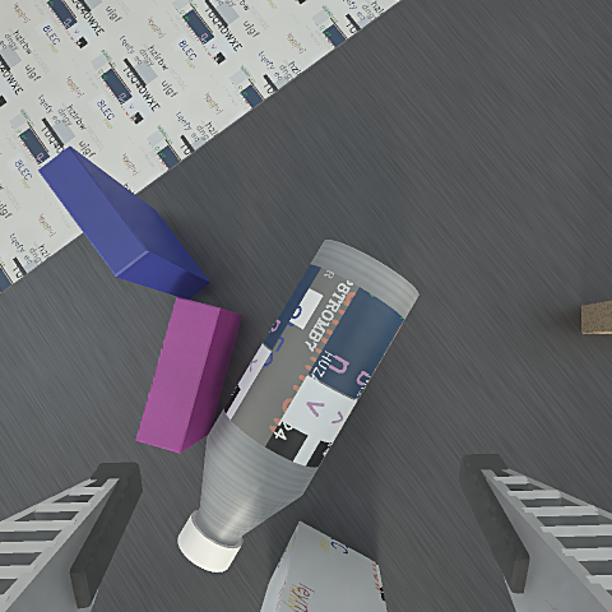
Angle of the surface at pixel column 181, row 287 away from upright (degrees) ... 0
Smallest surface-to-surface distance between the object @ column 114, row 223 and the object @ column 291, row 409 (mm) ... 50
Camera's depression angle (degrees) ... 83
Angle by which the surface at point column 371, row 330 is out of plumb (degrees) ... 56
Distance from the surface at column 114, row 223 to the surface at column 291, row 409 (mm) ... 110
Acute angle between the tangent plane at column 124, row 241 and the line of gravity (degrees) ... 90
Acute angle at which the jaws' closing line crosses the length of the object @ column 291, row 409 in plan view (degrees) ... 58
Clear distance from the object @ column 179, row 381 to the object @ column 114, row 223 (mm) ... 10
